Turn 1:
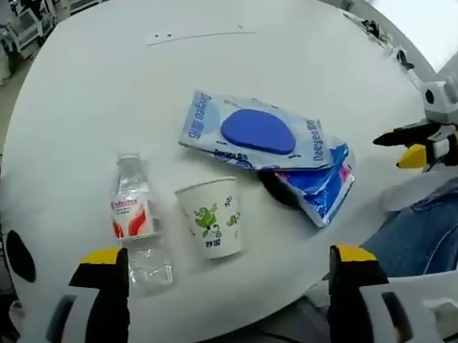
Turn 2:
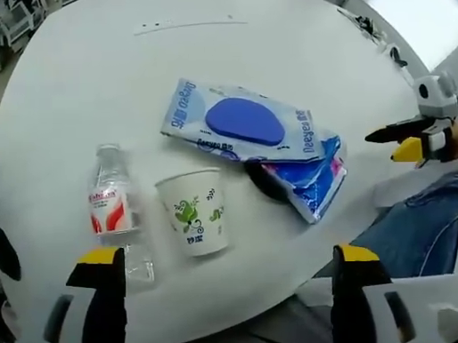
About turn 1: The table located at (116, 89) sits 28.5 centimeters from the camera.
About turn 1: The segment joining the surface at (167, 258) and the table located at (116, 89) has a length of 30.7 centimeters.
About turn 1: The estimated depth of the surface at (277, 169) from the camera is 24.1 centimeters.
